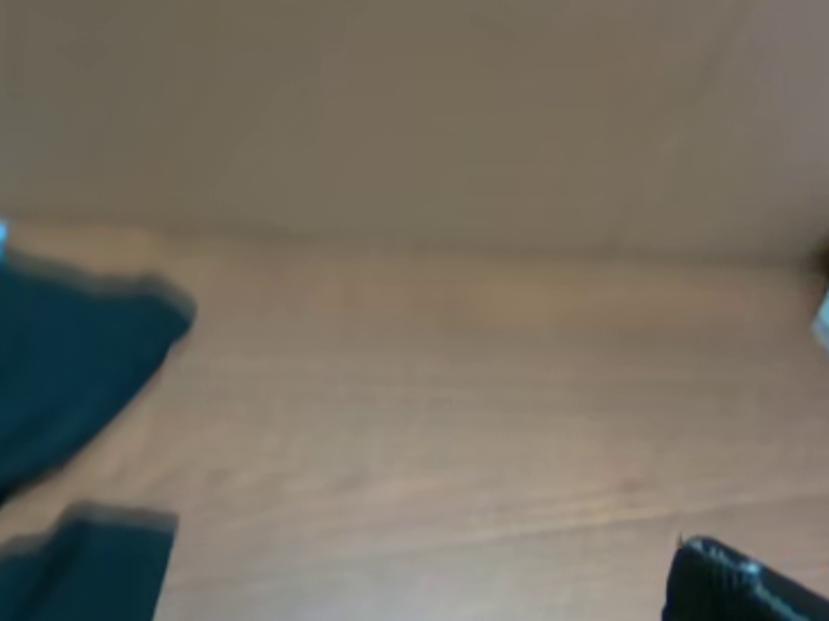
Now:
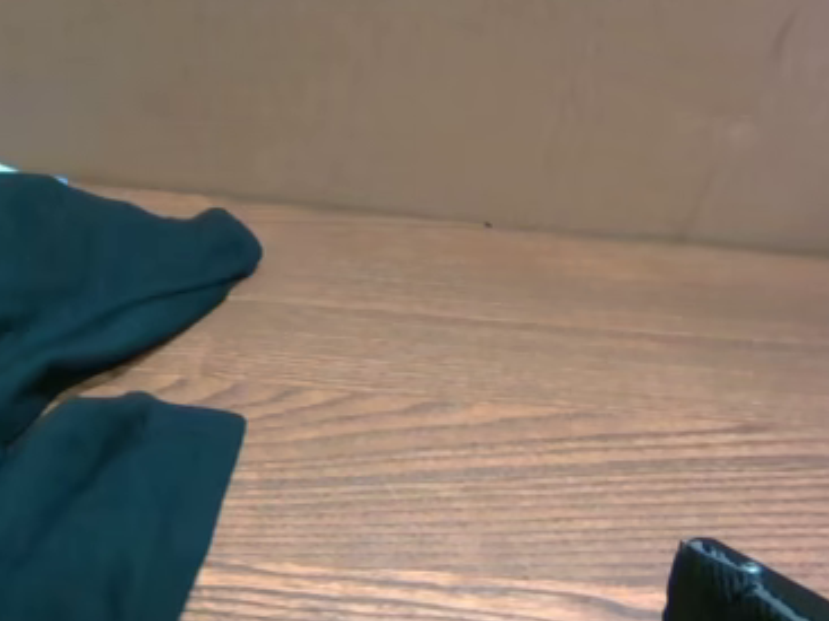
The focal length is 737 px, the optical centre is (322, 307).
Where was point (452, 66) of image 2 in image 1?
[378, 116]
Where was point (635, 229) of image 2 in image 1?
[559, 250]
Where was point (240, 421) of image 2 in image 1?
[171, 525]
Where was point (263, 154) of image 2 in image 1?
[197, 196]
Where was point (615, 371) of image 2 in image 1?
[520, 429]
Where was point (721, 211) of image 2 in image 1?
[640, 233]
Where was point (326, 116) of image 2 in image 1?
[256, 162]
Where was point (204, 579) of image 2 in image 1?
out of view
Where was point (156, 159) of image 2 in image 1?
[93, 203]
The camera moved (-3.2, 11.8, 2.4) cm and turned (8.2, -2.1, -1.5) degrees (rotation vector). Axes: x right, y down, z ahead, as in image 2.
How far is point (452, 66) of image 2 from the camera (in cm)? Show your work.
In image 1: (378, 116)
Lens distortion: small
Without the rotation = (378, 116) rotated by (-8.2, 2.1, 1.5) degrees = (407, 227)
Disparity in y = 227 - 66 = 161 px
Pixels from centre = 227 - 307 = -80 px
Depth = (focal length · move down - pixels from centre · move ahead) / disparity = (737 · 11.8 - (-80) · 2.4) / 161 = (8696.6 - (-192)) / 161 = 8888.6 / 161 = 55.2 cm
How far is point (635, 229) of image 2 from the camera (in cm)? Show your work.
In image 1: (559, 250)
Lens distortion: small
Without the rotation = (559, 250) rotated by (-8.2, 2.1, 1.5) degrees = (589, 362)
Disparity in y = 362 - 229 = 133 px
Pixels from centre = 362 - 307 = 55 px
Depth = (focal length · move down - pixels from centre · move ahead) / disparity = (737 · 11.8 - 55 · 2.4) / 133 = (8696.6 - 132) / 133 = 8564.6 / 133 = 64.4 cm
